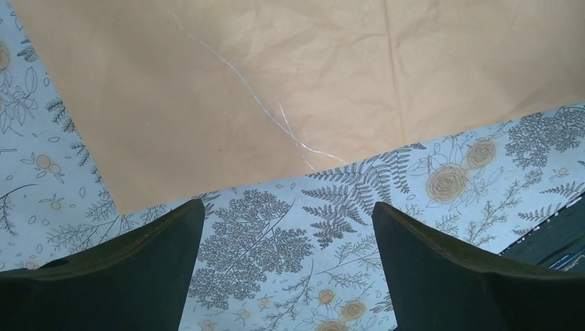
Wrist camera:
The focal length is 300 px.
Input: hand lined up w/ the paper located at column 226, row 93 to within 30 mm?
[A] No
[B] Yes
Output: A
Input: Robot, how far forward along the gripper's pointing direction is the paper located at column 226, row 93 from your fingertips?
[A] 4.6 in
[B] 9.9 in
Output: A
